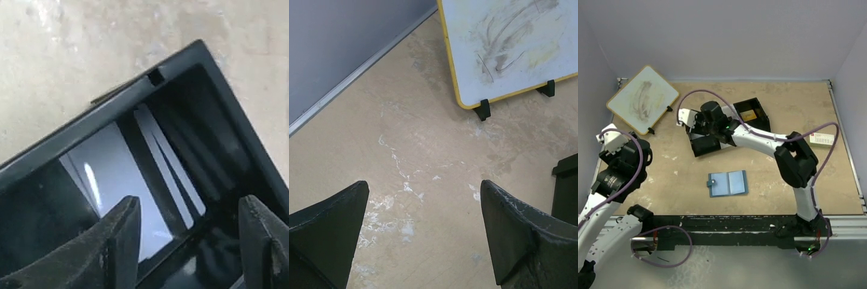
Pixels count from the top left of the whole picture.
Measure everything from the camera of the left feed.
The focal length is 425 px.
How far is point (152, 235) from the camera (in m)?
0.268
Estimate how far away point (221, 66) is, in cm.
30.8
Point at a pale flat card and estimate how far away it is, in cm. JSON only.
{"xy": [111, 176], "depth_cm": 25.8}
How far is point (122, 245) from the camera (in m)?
0.102
